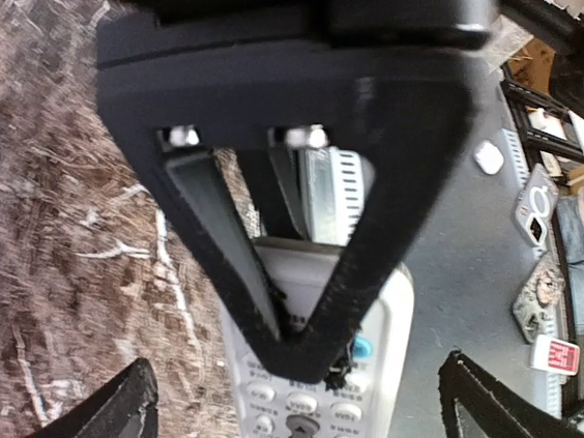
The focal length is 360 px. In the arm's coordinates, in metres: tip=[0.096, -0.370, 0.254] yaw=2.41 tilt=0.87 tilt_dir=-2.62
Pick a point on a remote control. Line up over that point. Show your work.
Remote control: pixel (275, 407)
Spot straight below the gripper: (300, 379)
Offset right in the picture ≈ -0.008 m
Offset up in the picture ≈ -0.008 m
Picture right, in the arm's axes = (cos(yaw), sin(yaw)) = (cos(2.41), sin(2.41)) = (-0.744, 0.668)
Picture up, in the arm's axes = (-sin(yaw), cos(yaw)) = (-0.668, -0.744)
Move = offset right × picture right + offset up × picture up = -0.008 × (-0.744, 0.668) + (-0.008) × (-0.668, -0.744) = (0.011, 0.001) m
Goal = tip + move = (0.096, -0.370) + (0.011, 0.001) = (0.107, -0.369) m
Distance to move = √(0.011² + 0.001²) = 0.011 m
Lined up already (within 0.02 m)? 0.011 < 0.02, so yes
